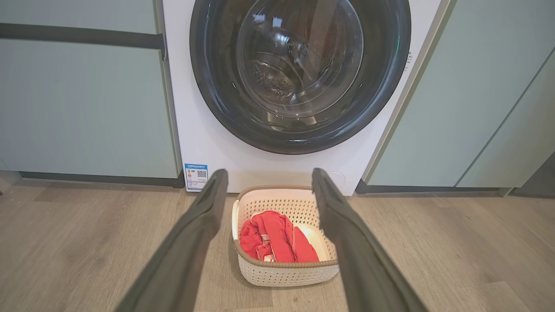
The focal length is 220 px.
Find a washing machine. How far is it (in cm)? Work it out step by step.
Position in the image: (292, 67)
Edge pixels: (173, 97), (398, 97)
Span in pixels = 398 - 173 = 225 px
Real span ≈ 59.4 cm
Distance = focal length · real span / span in pixels = 220 · 59.4 / 225 = 58.1 cm
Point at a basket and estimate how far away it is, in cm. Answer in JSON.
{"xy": [289, 199], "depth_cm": 64.2}
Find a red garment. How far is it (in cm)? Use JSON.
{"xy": [270, 236], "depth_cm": 52.9}
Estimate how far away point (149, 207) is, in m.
0.691
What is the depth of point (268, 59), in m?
0.516
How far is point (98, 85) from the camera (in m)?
0.495
